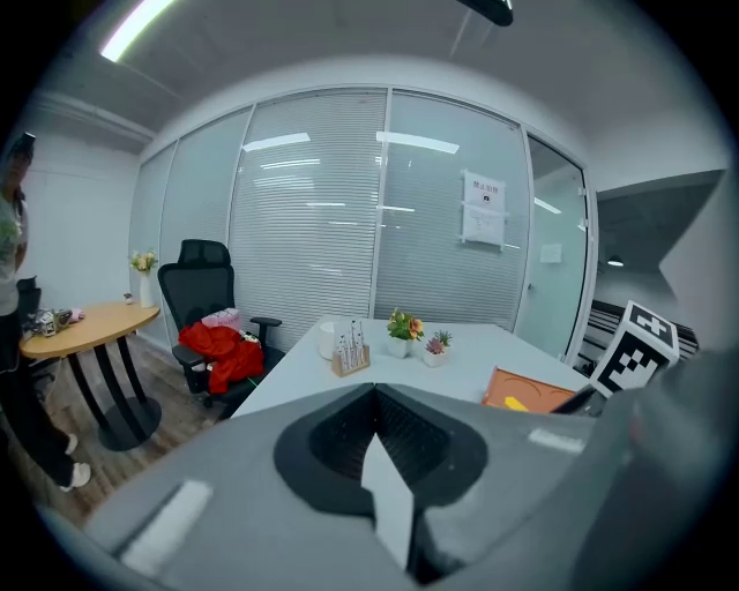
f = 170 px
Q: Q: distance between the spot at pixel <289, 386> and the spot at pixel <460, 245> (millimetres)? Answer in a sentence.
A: From the spot at pixel <289, 386> to the spot at pixel <460, 245> it is 1117 mm.
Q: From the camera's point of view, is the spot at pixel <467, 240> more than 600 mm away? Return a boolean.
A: true
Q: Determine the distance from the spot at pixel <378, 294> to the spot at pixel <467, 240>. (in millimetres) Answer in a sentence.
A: A straight line from the spot at pixel <378, 294> to the spot at pixel <467, 240> would be 662 mm long.
